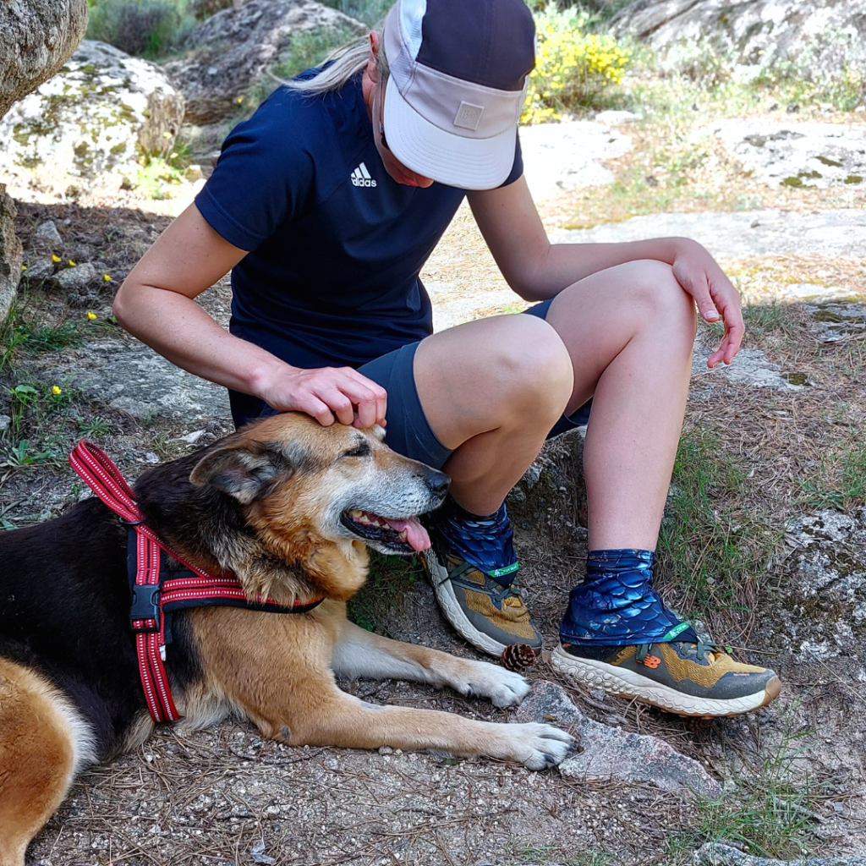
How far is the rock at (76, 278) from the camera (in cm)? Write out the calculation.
Edge pixels: (54, 284), (99, 270)
Real size ≈ 29.5 cm
Size in the image = √((99 − 54)² + (284 − 270)²) = 47 px
Focal length ≈ 800 px
Distance = focal length × real size ÷ size in the image = 800 × 29.5 ÷ 47 = 502.1 cm
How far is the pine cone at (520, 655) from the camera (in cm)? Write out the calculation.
Edge pixels: (499, 657), (536, 657)
Real size ≈ 13.2 cm
Size in the image = 536 − 499 = 37 px
Distance = focal length × real size ÷ size in the image = 800 × 13.2 ÷ 37 = 285.4 cm
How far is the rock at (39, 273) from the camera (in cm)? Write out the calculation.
Edge pixels: (26, 282), (51, 260)
Real size ≈ 20.3 cm
Size in the image = √((51 − 26)² + (282 − 260)²) = 33 px
Distance = focal length × real size ÷ size in the image = 800 × 20.3 ÷ 33 = 492.1 cm
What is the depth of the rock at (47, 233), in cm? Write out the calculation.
Edge pixels: (44, 222), (57, 247)
Real size ≈ 19.3 cm
Size in the image = √((57 − 44)² + (247 − 222)²) = 28 px
Distance = focal length × real size ÷ size in the image = 800 × 19.3 ÷ 28 = 551.4 cm
